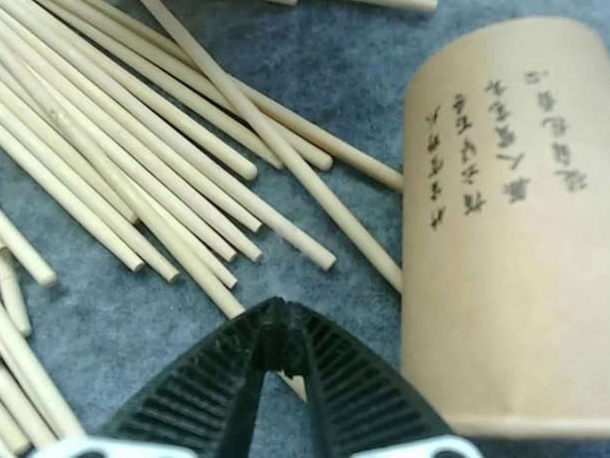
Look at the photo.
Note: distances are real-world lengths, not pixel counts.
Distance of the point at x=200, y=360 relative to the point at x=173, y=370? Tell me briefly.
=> Close to 0.6 centimetres.
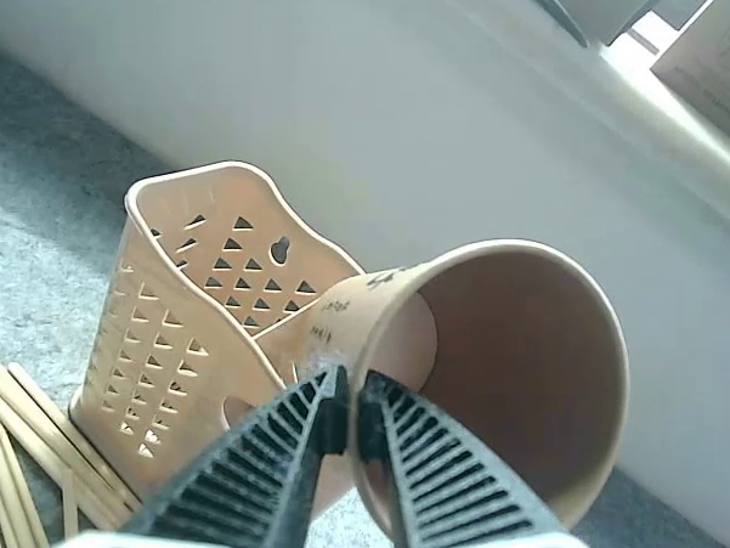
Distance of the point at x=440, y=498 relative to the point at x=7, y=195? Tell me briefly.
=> Close to 39.9 centimetres.
